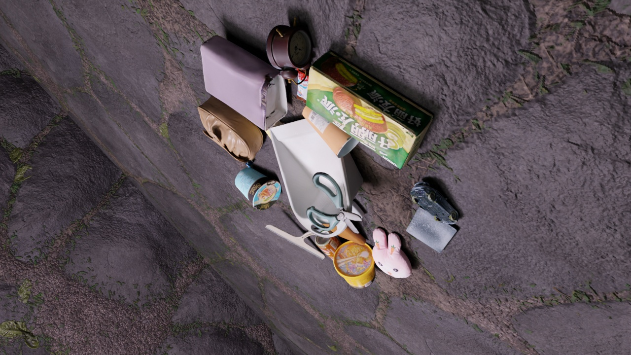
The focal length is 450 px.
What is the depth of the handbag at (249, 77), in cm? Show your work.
Endpoints: (200, 49), (287, 110)
Real size ≈ 24.0 cm
Apparent size = √((287 − 200)² + (110 − 49)²) = 106 px
Distance = focal length × real size / apparent size = 450 × 24.0 / 106 = 101.9 cm
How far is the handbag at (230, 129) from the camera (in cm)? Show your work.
Endpoints: (199, 105), (258, 152)
Real size ≈ 20.9 cm
Apparent size = √((258 − 199)² + (152 − 105)²) = 75 px
Distance = focal length × real size / apparent size = 450 × 20.9 / 75 = 125.4 cm
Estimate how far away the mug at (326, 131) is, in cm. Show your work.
Endpoints: (302, 111), (354, 148)
Real size ≈ 13.2 cm
Apparent size = √((354 − 302)² + (148 − 111)²) = 64 px
Distance = focal length × real size / apparent size = 450 × 13.2 / 64 = 92.8 cm
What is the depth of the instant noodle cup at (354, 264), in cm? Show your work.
Endpoints: (354, 242), (354, 288)
Real size ≈ 13.5 cm
Apparent size = 288 − 242 = 46 px
Distance = focal length × real size / apparent size = 450 × 13.5 / 46 = 132.1 cm
